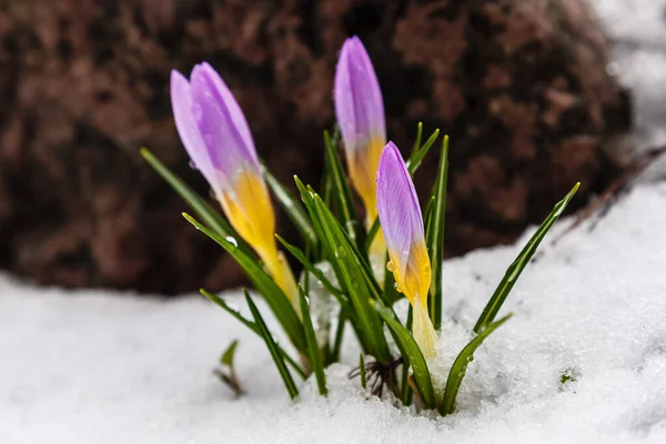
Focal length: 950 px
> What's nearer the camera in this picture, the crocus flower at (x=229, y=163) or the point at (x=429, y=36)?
crocus flower at (x=229, y=163)
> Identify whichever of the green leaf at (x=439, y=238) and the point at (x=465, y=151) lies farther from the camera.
point at (x=465, y=151)
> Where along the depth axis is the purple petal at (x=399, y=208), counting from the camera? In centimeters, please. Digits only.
22.9
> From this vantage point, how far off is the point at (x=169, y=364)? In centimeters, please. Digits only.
34.8
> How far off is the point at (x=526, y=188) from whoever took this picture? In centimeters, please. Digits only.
35.2
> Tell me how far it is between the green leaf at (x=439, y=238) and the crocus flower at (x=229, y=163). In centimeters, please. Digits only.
6.2
